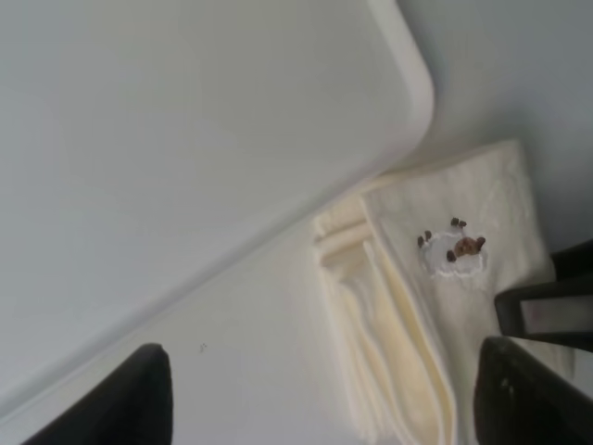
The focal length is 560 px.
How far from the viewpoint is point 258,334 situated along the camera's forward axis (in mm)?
298

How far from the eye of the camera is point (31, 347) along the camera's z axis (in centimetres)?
25.9

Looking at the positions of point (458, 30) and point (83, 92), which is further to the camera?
point (458, 30)

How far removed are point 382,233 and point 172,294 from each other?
0.377 ft

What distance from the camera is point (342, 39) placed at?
1.017ft

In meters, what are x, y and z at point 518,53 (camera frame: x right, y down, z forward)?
(0.138, -0.104, 0.354)

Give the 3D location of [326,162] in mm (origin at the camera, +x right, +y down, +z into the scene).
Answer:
(17, -32, 308)

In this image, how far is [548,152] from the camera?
36.5cm

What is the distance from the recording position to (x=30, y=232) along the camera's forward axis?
0.258 metres

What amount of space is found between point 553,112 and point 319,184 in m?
0.170

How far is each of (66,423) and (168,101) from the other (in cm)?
21.8

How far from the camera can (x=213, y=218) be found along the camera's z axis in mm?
287

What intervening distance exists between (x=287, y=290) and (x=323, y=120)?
0.309 ft

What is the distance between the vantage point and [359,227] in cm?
31.5

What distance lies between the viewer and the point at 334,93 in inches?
12.16

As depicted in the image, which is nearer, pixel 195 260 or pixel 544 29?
pixel 195 260

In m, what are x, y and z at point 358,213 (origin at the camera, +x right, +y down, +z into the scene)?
(0.035, -0.004, 0.315)

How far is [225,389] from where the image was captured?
29.3 cm

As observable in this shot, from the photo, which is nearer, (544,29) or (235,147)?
(235,147)

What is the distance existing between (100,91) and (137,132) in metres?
0.025

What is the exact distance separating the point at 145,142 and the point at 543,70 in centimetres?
25.3
